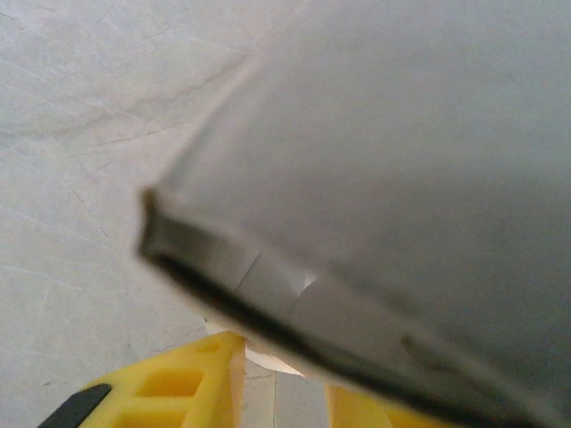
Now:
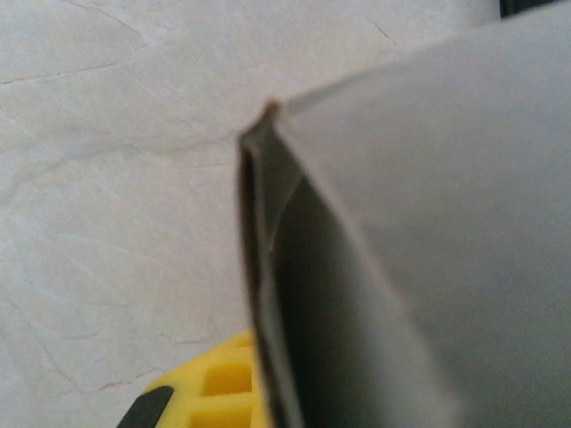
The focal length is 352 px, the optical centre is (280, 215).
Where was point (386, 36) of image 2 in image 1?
out of view
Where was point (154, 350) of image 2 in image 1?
[38, 411]
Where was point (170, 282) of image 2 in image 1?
[63, 299]
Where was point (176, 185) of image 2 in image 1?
[67, 171]
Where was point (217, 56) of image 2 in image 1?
[113, 29]
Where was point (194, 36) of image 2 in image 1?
[84, 13]
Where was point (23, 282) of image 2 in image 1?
out of view
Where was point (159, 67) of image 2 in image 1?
[40, 47]
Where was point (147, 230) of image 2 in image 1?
[27, 232]
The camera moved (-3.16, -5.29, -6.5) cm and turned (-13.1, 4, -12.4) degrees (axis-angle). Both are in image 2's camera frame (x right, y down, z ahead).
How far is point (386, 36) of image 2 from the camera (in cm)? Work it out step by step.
In image 1: out of view, so can't triangulate
Depth by eye ~ 24.6 cm
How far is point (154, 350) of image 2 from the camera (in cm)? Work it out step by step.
In image 1: (38, 411)
Lens distortion: small
Corrected for the turn = (38, 411) rotated by (13.1, -4, 12.4) degrees = (-6, 269)
Shift in x = -6 - 154 = -160 px
Pixels from centre = -6 - 280 = -286 px
Depth = (focal length * move right - pixels from centre * move ahead) / shift = (352 * (-3.16) - (-286) * (-6.5)) / (-160) = (-1112.32 - 1859) / (-160) = -2971.32 / (-160) = 18.6 cm
